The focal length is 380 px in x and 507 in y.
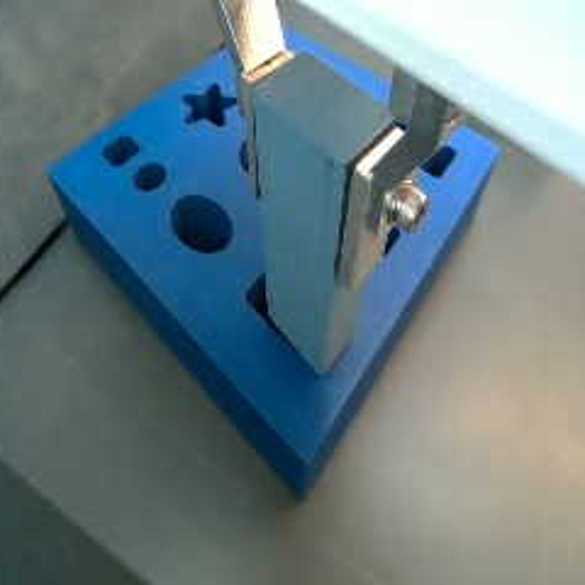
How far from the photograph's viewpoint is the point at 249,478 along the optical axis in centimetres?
21.2

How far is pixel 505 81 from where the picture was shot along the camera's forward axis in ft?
0.207

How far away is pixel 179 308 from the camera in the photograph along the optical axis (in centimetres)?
20.5

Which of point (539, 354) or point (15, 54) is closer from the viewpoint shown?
point (539, 354)

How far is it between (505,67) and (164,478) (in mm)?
211

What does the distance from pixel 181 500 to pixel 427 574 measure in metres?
0.132

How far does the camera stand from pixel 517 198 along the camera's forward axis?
1.073 ft

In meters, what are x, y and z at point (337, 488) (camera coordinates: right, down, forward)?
(0.025, 0.082, 0.211)

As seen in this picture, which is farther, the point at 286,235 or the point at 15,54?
the point at 15,54

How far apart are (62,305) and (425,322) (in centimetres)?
25.4

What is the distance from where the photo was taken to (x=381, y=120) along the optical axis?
0.117 metres

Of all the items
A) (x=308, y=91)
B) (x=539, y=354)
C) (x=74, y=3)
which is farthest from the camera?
(x=74, y=3)

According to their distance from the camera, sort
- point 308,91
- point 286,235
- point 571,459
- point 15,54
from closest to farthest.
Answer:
point 308,91
point 286,235
point 571,459
point 15,54

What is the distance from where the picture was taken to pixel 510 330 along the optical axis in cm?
26.3

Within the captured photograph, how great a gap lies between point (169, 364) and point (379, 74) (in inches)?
12.81

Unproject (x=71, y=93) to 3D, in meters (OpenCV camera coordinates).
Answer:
(-0.181, -0.123, 0.309)

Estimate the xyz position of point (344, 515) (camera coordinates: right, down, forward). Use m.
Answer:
(0.028, 0.090, 0.205)

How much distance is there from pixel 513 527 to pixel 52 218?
0.346m

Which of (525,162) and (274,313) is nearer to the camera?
(274,313)

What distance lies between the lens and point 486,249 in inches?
11.73

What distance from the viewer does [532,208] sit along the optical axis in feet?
1.057

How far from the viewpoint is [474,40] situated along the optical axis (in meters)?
0.066

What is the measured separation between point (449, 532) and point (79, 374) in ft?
0.755
